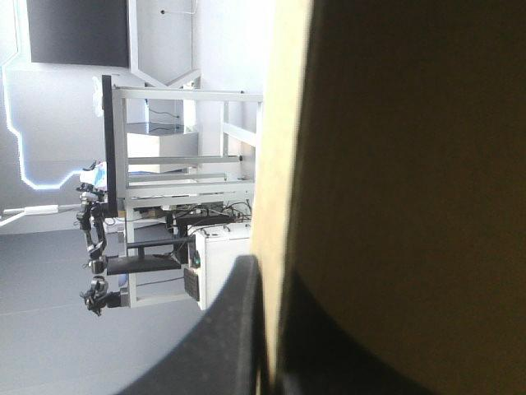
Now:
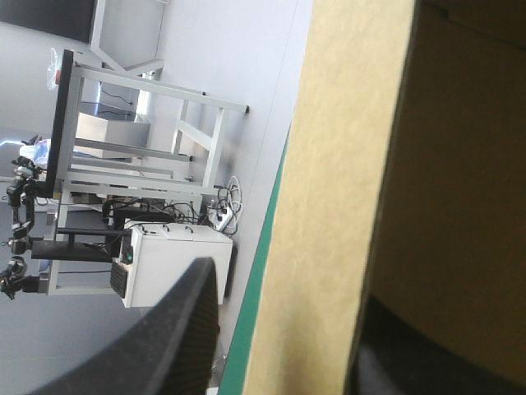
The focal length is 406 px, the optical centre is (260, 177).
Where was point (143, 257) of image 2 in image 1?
[209, 259]
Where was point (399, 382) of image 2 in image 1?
on the gripper
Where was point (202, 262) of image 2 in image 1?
on the gripper
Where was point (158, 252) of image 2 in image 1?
[222, 253]
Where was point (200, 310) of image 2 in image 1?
on the gripper
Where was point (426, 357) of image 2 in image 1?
on the gripper
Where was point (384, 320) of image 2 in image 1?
on the gripper
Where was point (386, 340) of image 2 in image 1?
on the gripper
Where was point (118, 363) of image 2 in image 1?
on the gripper
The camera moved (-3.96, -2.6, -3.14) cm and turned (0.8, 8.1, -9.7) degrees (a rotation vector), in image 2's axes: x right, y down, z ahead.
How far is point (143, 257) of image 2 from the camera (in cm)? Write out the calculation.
Same point in image 1: (209, 259)
Lens distortion: small
Corrected for the turn = (209, 259) rotated by (-0.8, -8.1, 9.7) degrees = (135, 252)
Parallax in x = 135 - 143 = -8 px, too small to triangulate
Depth by eye ≈ 239.6 cm
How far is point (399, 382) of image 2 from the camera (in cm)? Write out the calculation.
Same point in image 1: it moves with the camera, so can't triangulate
Depth by eye ≈ 6.0 cm
